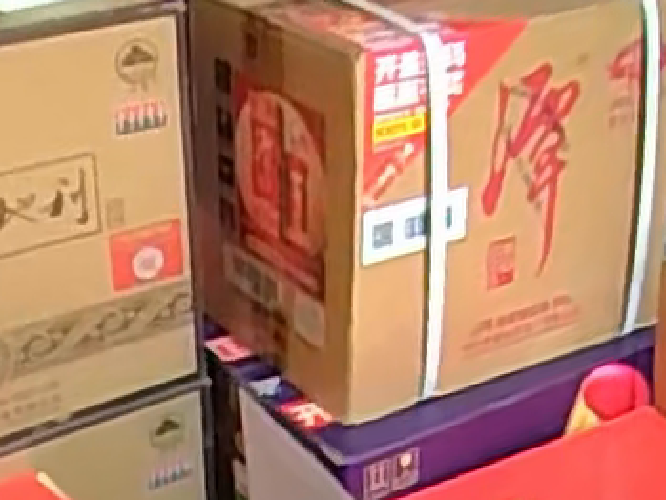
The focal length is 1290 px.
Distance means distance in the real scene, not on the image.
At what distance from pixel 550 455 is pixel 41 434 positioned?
0.39m

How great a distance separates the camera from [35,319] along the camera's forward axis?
3.069 ft

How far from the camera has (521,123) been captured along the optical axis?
36.57 inches

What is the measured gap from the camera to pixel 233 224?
41.49 inches

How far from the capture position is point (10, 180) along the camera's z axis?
883 millimetres

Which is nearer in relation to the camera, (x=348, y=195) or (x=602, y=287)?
(x=348, y=195)

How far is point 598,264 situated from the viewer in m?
1.02

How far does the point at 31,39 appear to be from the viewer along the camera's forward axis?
85.3cm

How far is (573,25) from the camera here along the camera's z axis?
0.93 metres

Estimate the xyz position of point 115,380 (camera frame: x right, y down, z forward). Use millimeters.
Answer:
(-170, 102, 999)

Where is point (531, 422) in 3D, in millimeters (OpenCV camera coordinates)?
(154, 135, 1009)

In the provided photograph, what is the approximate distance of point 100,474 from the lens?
40.38 inches

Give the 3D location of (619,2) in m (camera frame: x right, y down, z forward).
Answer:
(0.204, -0.176, 0.931)

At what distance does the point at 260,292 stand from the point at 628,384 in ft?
1.01

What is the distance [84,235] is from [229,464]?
0.24 m

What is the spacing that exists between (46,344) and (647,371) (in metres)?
0.48

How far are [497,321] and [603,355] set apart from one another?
11.1 centimetres

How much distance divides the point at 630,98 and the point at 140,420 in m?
0.46

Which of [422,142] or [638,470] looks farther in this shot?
[638,470]

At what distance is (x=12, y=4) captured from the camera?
93.4 cm
